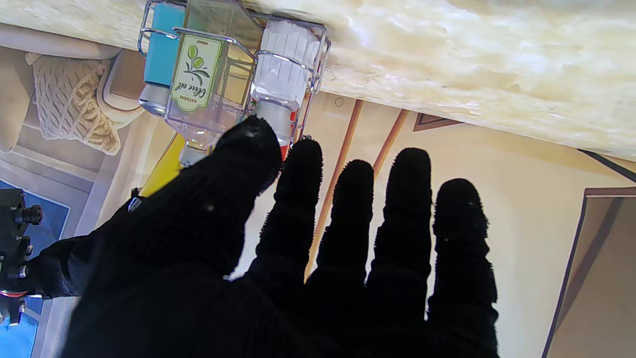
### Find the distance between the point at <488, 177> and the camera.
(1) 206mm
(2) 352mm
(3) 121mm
(2) 352mm

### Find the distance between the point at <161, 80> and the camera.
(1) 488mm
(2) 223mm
(2) 223mm

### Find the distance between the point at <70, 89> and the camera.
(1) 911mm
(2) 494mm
(2) 494mm

